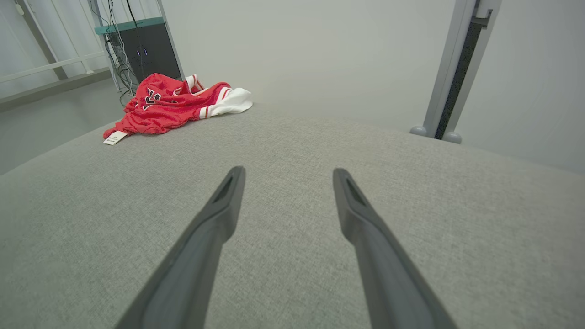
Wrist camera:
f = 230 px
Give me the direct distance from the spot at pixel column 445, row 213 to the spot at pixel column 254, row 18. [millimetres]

744 mm

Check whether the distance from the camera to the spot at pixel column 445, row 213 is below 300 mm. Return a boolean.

True

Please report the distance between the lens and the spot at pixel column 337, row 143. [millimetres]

300 mm

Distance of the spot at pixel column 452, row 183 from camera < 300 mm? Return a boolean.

True

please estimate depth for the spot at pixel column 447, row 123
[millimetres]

542 mm

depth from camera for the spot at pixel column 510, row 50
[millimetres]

407 mm

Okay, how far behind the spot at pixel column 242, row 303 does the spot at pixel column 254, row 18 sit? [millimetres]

544 mm

